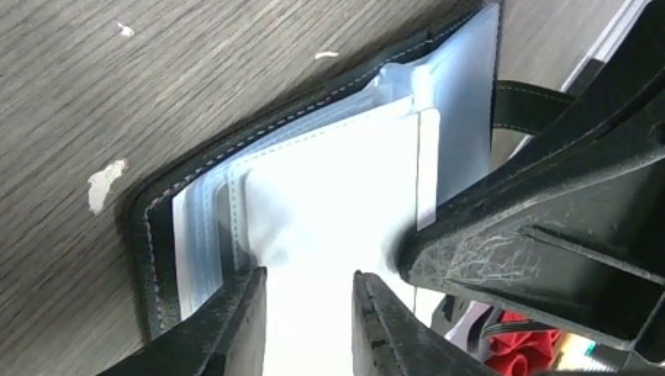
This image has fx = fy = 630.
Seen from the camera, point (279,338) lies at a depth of 6.4 inches.
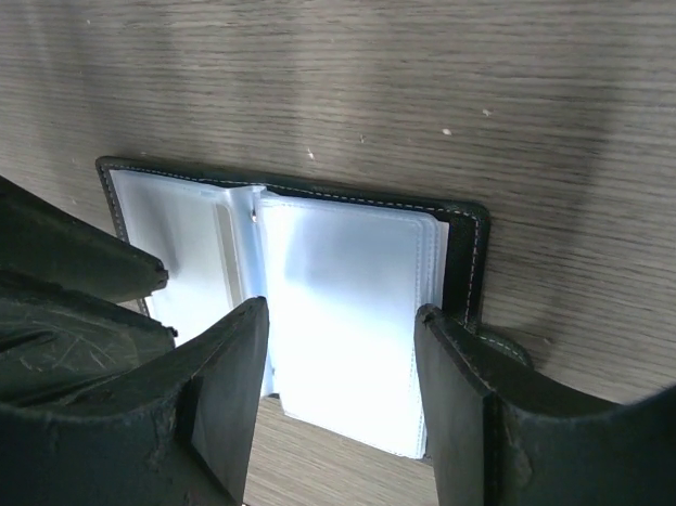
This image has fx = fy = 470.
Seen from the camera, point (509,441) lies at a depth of 2.5 inches.
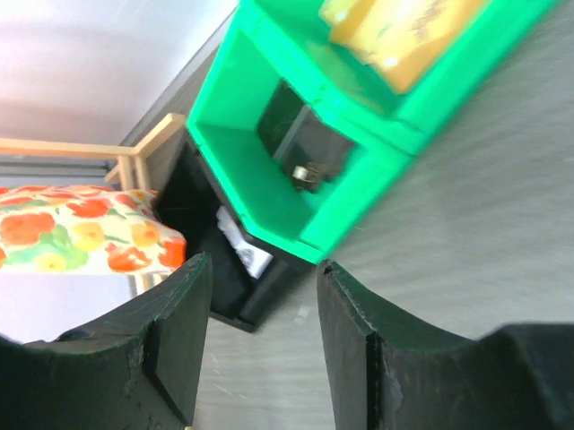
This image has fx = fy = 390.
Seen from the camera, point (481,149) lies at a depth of 10.2 inches.
